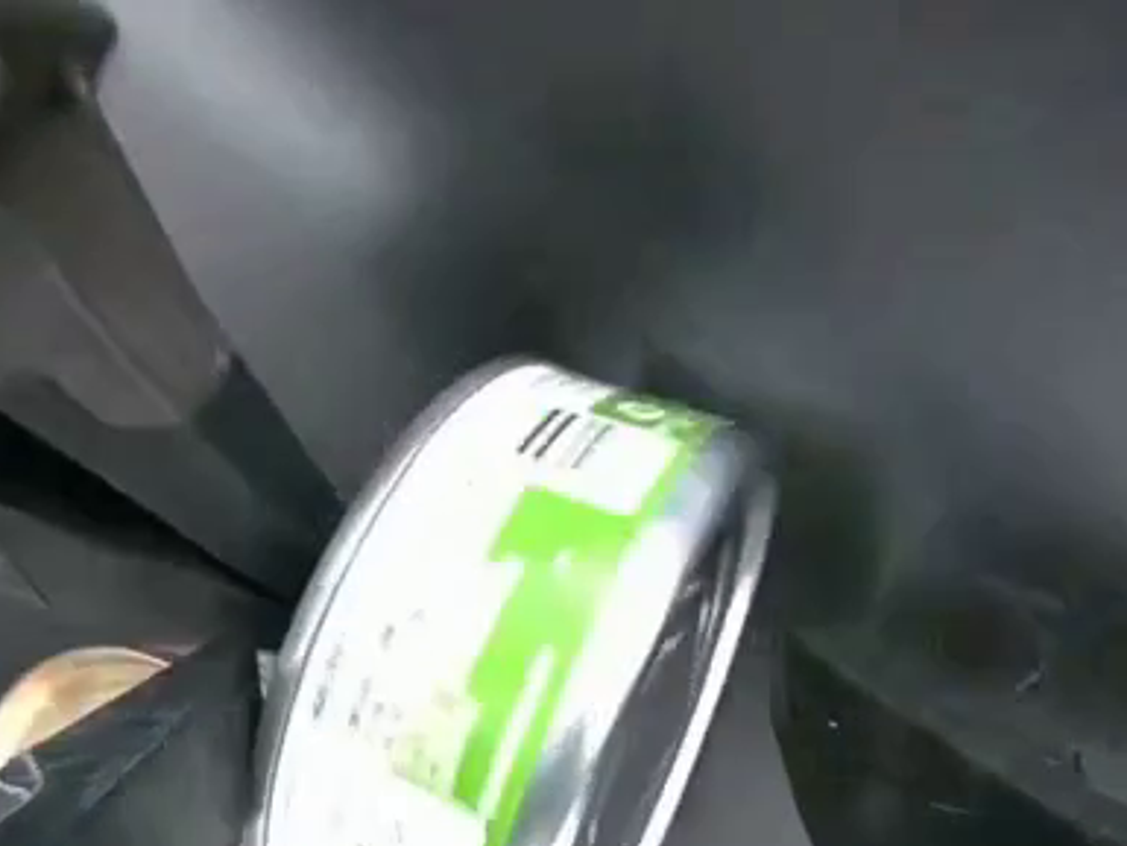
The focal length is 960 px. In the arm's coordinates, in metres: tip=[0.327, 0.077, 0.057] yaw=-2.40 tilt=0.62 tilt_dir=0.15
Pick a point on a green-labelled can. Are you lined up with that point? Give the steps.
Green-labelled can: at (513, 704)
Where the gripper would land, going straight down: (541, 684)
Gap right in the image ≈ 0.001 m
Gap up in the image ≈ 0.000 m
Image right, in the arm's axes = (cos(yaw), sin(yaw)) = (cos(-2.40), sin(-2.40)) = (-0.737, -0.675)
Image up, in the arm's axes = (-sin(yaw), cos(yaw)) = (0.675, -0.737)
Move = gap right · image right + gap up · image up = 0.001 · (-0.737, -0.675) + 0.000 · (0.675, -0.737) = (-0.001, -0.001) m
Goal = tip + move = (0.327, 0.077) + (-0.001, -0.001) = (0.326, 0.076) m
Length of the move = √((-0.001)² + (-0.001)²) = 0.001 m
Lined up (within 0.02 m)? 0.001 < 0.02, so yes
